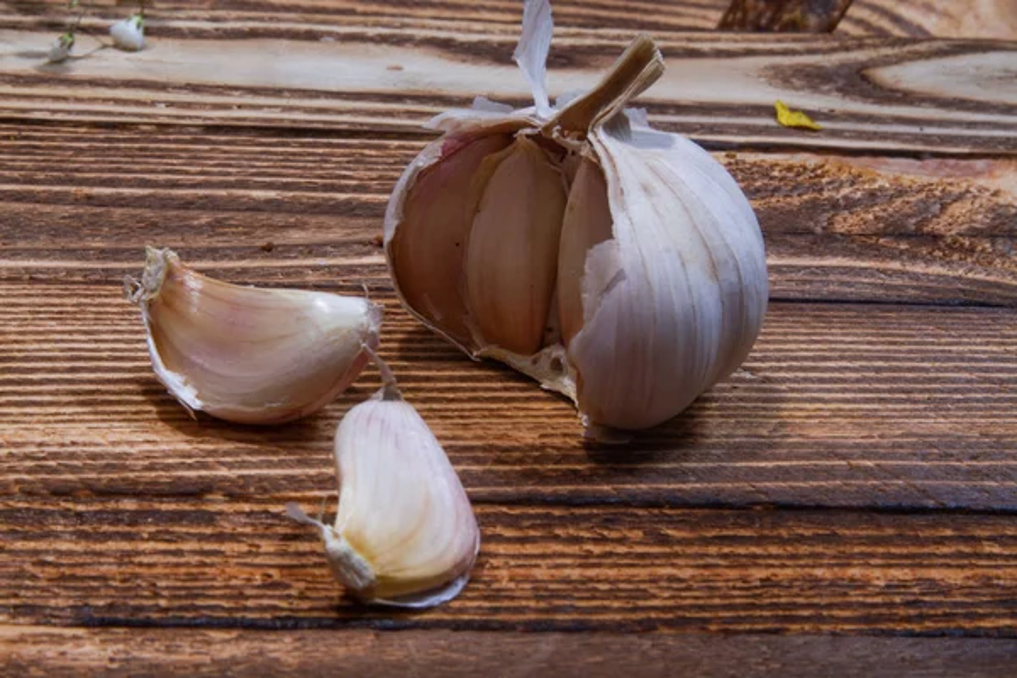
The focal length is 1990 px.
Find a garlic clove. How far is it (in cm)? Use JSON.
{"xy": [397, 509], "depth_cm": 25.2}
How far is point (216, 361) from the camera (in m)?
0.282
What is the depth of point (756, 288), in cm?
27.9
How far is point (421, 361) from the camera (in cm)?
30.7
